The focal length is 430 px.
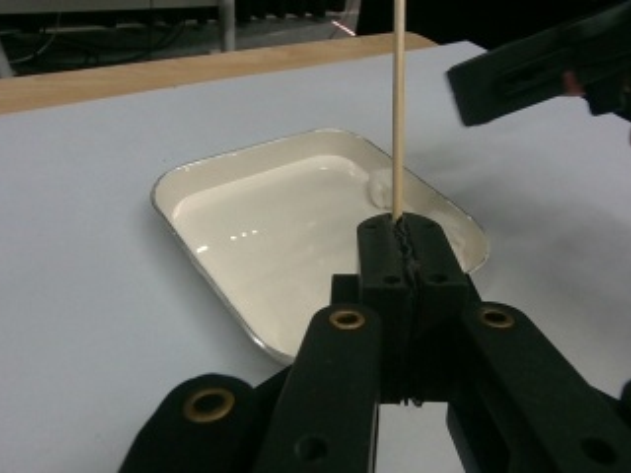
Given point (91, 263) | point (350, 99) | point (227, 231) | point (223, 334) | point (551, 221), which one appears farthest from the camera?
point (350, 99)

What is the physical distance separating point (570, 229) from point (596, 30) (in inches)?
7.30

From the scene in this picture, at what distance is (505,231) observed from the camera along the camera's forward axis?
10.86 inches

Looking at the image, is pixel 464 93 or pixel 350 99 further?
pixel 350 99

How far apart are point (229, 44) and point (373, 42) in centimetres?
132.3

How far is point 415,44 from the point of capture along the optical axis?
56.4 cm

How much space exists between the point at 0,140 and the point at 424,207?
0.271 m

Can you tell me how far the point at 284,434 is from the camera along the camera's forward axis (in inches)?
1.97

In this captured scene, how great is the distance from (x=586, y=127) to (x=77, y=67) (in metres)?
1.739

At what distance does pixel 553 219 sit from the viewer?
11.47 inches

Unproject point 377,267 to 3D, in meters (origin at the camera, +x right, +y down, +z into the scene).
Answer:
(0.012, 0.006, 0.082)

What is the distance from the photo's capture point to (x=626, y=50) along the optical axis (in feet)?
0.439

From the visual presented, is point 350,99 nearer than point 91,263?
No

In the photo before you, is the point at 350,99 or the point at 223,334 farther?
the point at 350,99

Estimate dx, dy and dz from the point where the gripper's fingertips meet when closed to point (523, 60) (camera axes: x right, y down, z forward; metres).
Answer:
(0.055, -0.072, 0.037)

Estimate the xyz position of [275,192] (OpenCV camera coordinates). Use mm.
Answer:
(-25, -28, 276)

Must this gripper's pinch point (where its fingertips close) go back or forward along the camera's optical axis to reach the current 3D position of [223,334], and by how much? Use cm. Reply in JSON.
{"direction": "forward", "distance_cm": 8.8}

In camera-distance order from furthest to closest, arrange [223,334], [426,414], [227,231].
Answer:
1. [227,231]
2. [223,334]
3. [426,414]

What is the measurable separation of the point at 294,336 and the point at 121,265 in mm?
96

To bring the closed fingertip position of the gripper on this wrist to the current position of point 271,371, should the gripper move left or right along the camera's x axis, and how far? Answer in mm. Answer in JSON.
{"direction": "left", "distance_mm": 39}

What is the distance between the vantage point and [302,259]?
0.237 meters

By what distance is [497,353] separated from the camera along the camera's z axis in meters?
0.061

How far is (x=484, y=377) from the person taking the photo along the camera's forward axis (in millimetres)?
61

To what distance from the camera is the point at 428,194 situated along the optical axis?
26.8 cm

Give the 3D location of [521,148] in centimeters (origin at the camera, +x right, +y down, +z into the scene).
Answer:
(18.2, -7.8, 36.2)

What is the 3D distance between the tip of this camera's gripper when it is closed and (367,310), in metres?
0.040

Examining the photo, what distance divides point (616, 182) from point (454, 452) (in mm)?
294
